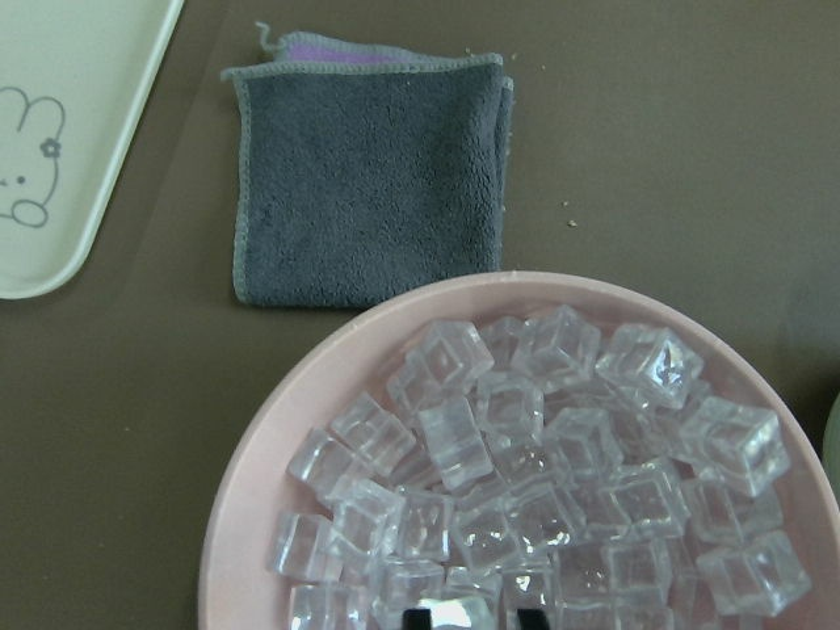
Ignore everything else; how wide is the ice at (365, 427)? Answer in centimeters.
2.0

